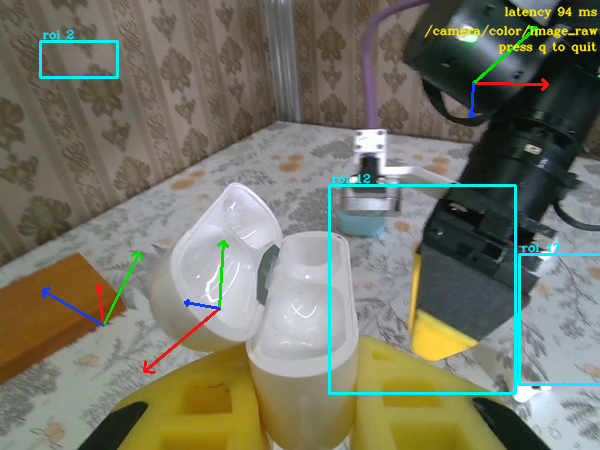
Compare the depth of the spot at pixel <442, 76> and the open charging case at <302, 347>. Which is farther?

spot at pixel <442, 76>

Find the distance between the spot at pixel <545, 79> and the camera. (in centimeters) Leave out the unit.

21.3

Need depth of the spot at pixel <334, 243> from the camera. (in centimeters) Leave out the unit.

10.4

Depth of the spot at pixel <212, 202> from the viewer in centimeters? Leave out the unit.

54.6

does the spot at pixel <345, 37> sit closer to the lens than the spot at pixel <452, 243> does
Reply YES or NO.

NO

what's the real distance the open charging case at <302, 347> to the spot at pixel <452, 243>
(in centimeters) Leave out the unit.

16.2

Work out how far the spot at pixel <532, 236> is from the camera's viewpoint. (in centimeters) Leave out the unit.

19.6

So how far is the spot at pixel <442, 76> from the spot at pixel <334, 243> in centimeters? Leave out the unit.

15.2

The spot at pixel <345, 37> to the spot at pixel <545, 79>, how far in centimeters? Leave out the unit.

61.0

